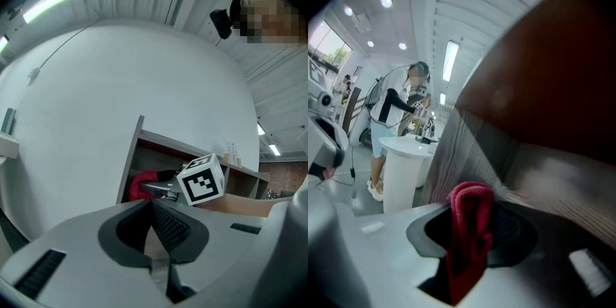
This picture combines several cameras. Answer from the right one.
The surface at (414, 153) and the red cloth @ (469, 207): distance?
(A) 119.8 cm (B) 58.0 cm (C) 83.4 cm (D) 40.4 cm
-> B
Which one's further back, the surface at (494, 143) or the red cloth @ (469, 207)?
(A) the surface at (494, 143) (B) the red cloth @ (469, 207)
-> A
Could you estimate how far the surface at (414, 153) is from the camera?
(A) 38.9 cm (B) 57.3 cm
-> B
